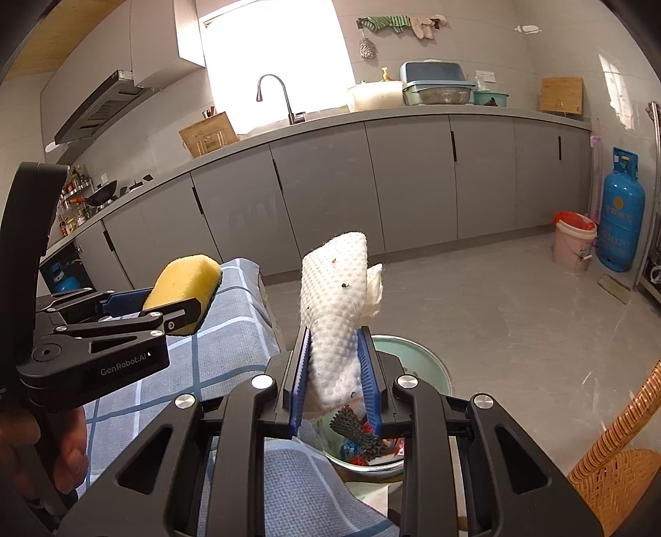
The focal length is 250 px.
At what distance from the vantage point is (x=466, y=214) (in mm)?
1151

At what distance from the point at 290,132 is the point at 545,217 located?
1.53 m

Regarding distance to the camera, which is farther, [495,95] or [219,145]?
[219,145]

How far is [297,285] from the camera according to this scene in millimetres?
1330

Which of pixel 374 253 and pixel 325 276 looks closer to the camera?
pixel 325 276

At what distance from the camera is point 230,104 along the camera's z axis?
1.32 meters

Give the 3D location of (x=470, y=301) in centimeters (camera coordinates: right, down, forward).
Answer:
(57.7, 12.4, 94.3)

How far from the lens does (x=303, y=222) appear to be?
3.875 ft

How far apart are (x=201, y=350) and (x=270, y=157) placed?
943 millimetres

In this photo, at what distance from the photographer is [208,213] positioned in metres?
1.14

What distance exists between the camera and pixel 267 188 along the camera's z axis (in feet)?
3.59

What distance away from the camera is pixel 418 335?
0.87 m

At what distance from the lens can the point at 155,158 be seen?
4.764ft

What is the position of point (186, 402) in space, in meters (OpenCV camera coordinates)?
(-0.045, 0.040, 0.062)

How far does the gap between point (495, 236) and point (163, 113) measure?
2350 mm

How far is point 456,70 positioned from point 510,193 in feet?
2.63

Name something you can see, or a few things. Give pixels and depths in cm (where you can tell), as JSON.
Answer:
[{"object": "white dimpled cloth", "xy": [335, 310], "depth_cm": 11.8}, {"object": "wicker chair", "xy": [620, 463]}, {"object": "basin", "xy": [430, 372], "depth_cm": 35.2}]

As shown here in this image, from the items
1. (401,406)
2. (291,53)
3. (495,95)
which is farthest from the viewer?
(291,53)
